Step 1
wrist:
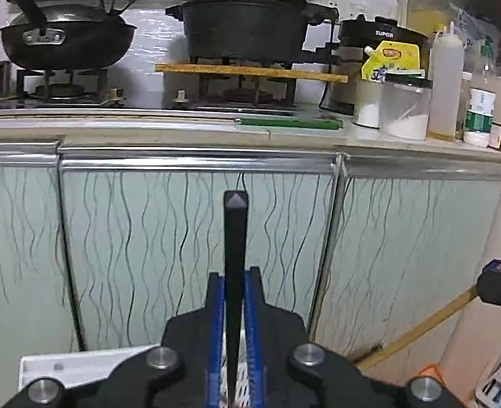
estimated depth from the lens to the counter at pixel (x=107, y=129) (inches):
20.7
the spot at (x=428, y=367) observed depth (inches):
31.0
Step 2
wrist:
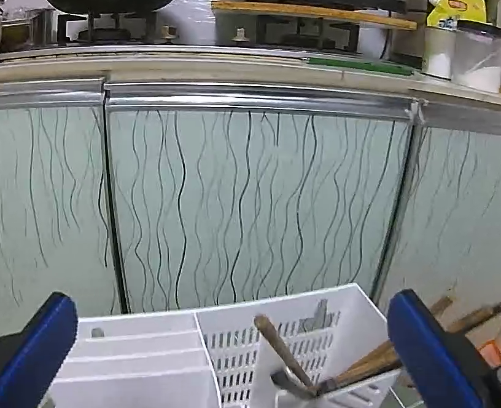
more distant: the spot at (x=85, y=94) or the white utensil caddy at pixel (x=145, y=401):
spot at (x=85, y=94)
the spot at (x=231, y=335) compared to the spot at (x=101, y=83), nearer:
spot at (x=231, y=335)
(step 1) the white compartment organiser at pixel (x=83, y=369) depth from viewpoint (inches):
10.7
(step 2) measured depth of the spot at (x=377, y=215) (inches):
23.2
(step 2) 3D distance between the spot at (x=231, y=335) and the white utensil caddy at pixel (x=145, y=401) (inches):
3.6
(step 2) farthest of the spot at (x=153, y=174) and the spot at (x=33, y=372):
spot at (x=153, y=174)
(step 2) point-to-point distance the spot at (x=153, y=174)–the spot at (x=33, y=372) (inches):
18.5
